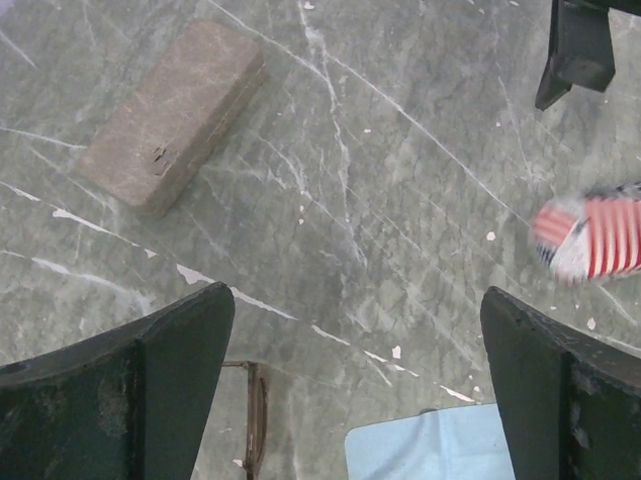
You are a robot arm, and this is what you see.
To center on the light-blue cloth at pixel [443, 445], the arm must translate right.
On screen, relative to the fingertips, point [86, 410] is lower.
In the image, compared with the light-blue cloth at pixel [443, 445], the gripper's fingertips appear higher.
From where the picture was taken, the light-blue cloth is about 0.291 m away.
